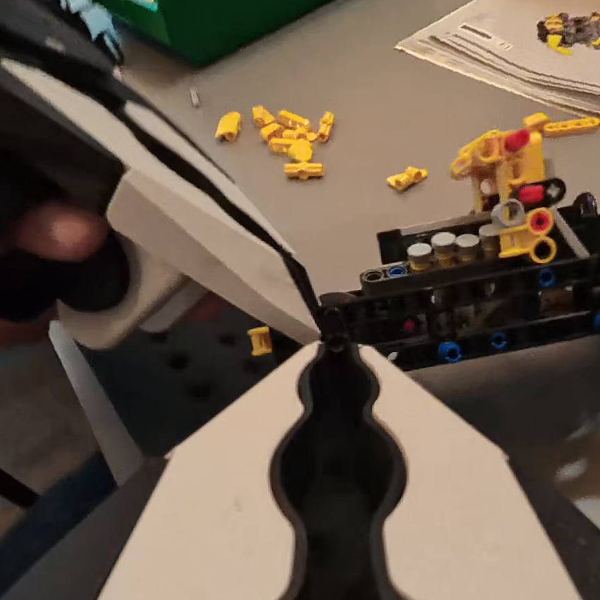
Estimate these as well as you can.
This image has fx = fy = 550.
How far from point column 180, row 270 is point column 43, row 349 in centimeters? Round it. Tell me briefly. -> roughly 134cm
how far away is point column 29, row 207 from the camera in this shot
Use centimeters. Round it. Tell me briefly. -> Estimated at 16cm.
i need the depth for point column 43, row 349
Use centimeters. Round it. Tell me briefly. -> Approximately 137cm.
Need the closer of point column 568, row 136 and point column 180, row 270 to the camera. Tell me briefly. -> The nearer one is point column 180, row 270.
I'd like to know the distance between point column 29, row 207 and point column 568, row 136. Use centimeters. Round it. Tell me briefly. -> ~31cm
